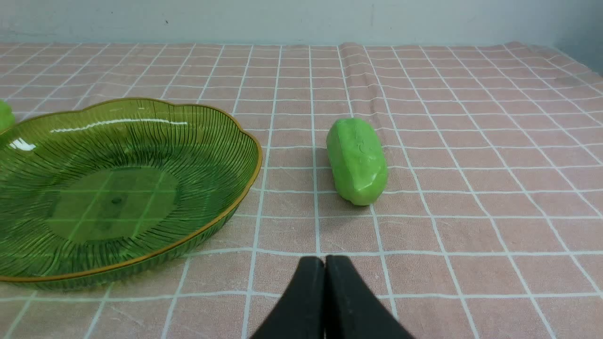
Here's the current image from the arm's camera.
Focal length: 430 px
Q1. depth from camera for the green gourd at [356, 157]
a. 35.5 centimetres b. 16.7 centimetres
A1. a

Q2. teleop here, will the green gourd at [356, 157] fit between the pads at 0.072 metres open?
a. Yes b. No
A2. a

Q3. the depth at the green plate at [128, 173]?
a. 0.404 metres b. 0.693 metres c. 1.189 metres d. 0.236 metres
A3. a

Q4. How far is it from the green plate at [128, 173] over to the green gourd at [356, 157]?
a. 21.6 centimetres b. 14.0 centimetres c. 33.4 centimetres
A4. a

